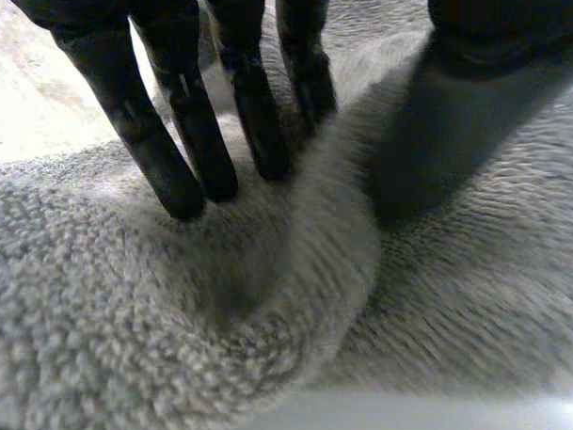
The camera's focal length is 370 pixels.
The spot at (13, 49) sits 53 cm from the camera.
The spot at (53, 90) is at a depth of 57 cm.
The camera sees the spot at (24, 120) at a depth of 55 cm.
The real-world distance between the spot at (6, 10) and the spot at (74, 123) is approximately 16 cm.
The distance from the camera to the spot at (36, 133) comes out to 56 cm.
